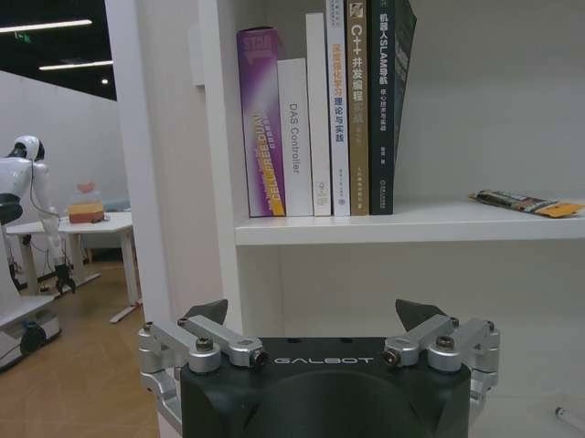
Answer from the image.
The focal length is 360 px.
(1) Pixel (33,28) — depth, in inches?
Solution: Approximately 197.4 inches.
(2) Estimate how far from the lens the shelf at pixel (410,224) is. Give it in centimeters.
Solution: Approximately 33.4 centimeters.
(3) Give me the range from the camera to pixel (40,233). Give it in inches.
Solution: Approximately 101.8 inches.
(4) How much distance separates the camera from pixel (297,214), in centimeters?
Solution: Approximately 40.5 centimeters.
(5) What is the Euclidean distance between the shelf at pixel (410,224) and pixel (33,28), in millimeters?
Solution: Approximately 6615 millimeters.
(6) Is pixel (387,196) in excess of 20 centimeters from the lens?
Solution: Yep.
